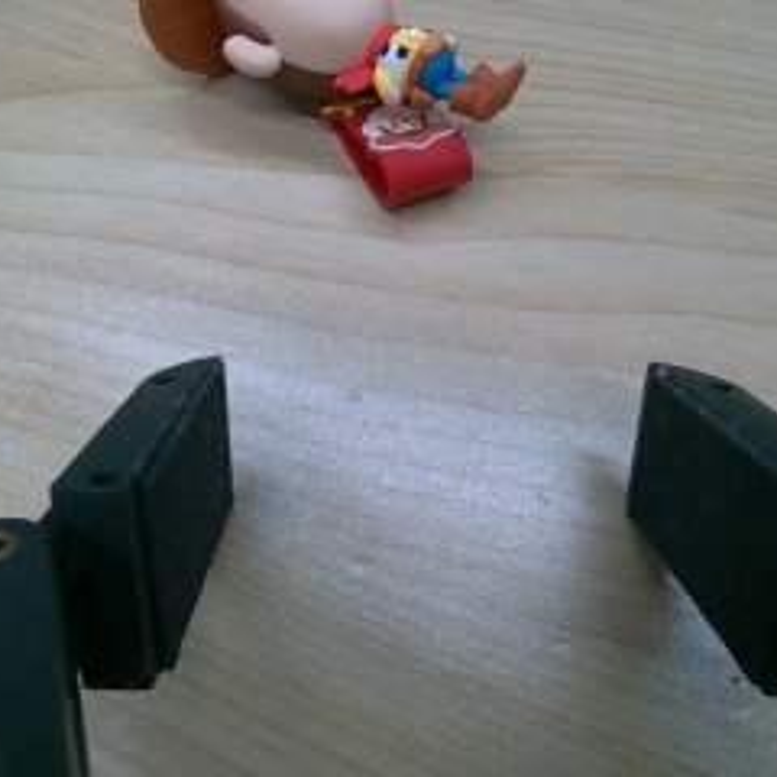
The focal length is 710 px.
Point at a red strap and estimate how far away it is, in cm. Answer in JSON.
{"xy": [406, 147], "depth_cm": 12.4}
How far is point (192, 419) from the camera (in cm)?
7.8
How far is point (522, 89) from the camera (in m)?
0.152
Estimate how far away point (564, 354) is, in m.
0.119
